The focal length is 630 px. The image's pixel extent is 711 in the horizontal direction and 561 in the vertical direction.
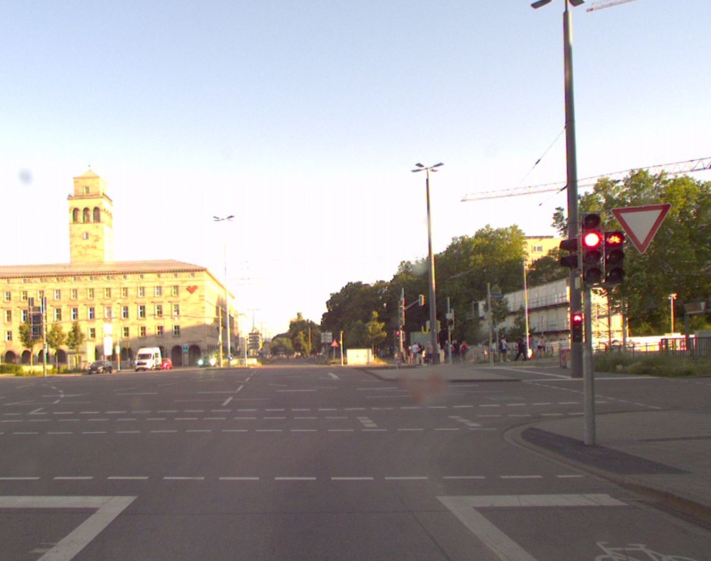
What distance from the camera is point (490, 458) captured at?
9178 mm

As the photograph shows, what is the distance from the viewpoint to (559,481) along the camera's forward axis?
7525mm

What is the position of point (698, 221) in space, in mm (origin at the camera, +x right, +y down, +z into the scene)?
(40592, -6372, 83392)

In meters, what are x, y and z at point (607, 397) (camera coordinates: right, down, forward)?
(6.78, 3.26, 18.07)

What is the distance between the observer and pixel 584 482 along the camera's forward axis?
7.51m

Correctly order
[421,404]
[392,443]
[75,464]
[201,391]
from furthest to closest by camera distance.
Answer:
[201,391] → [421,404] → [392,443] → [75,464]

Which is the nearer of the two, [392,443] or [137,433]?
[392,443]

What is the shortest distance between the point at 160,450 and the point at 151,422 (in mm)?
4126

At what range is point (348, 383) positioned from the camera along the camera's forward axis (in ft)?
84.9

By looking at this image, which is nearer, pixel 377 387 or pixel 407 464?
pixel 407 464

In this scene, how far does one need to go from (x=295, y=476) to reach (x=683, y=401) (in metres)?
12.7

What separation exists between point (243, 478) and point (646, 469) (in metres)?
4.99

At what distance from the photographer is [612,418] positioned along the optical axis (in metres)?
13.8

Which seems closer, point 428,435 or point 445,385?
point 428,435

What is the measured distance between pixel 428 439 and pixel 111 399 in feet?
42.2

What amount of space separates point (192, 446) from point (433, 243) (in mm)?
39116

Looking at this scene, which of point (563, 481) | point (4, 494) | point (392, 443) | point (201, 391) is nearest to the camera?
point (4, 494)

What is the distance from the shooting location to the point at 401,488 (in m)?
7.07

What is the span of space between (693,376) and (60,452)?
22646 millimetres

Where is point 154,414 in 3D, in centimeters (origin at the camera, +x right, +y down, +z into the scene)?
(-507, 331, 1489)

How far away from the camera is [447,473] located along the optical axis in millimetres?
7907

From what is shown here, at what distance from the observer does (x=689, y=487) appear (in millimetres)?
6708

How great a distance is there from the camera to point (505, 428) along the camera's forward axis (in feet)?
40.7
